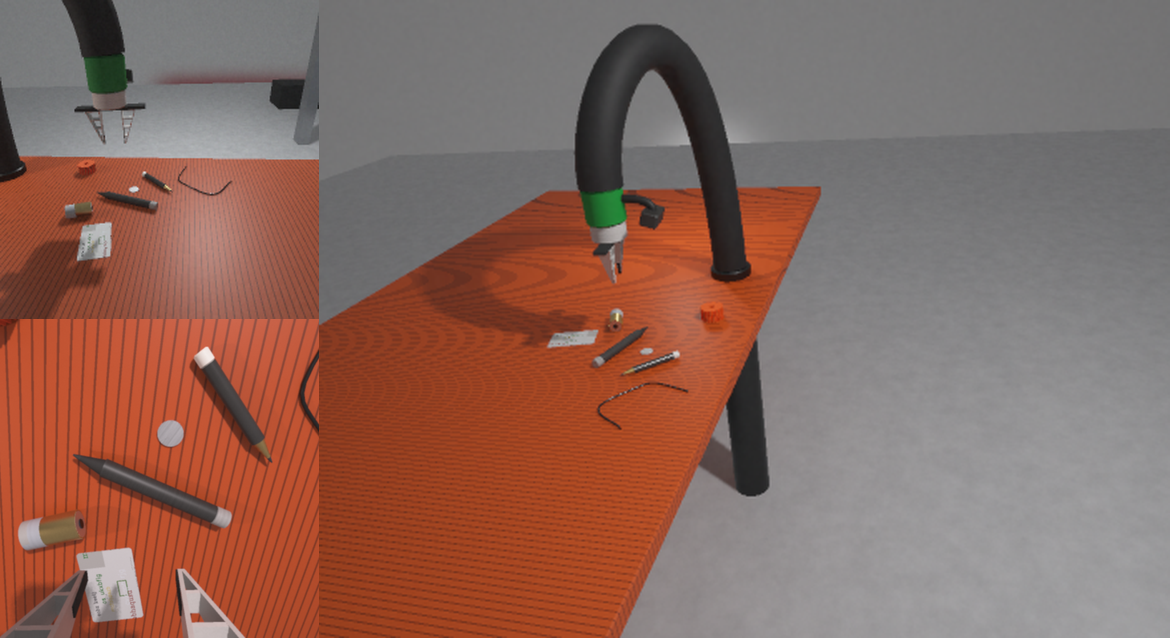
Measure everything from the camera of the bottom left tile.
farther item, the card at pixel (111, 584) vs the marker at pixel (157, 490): The card
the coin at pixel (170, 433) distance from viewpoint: 22.9 centimetres
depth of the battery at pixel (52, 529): 23.1 centimetres
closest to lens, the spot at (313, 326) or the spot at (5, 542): The spot at (313, 326)
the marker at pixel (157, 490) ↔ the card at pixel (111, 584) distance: 11.8 centimetres
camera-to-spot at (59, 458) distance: 23.7 centimetres
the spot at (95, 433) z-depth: 23.0 centimetres
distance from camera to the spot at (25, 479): 24.2 centimetres
